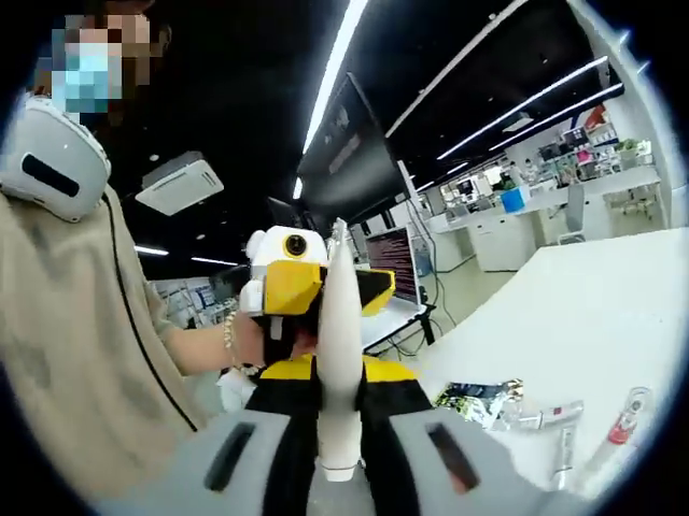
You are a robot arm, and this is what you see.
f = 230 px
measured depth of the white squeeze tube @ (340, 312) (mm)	93
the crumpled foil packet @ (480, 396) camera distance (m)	0.33
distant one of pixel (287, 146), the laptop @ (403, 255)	pixel (287, 146)
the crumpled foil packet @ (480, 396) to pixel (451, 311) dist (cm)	209
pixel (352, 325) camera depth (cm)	9
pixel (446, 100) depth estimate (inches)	104
